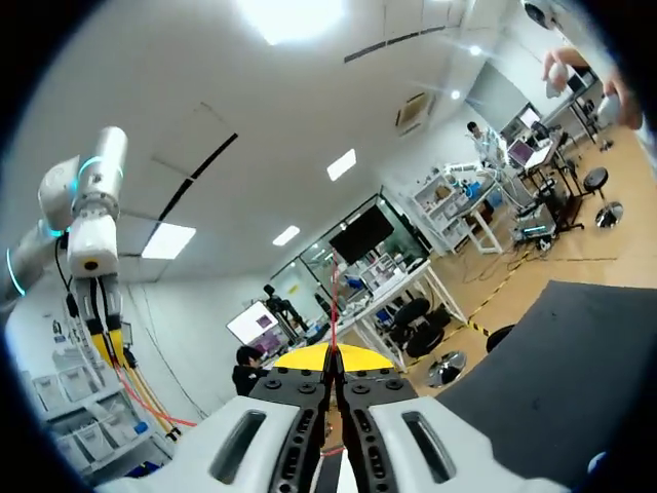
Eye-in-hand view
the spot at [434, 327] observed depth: 1.42 metres.
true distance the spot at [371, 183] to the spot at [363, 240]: 3.55 metres.
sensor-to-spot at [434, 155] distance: 4.26 metres.
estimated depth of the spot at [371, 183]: 5.28 metres.
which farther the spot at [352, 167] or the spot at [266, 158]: The spot at [352, 167].
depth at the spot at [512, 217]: 2.70 metres.
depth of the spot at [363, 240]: 2.19 metres.
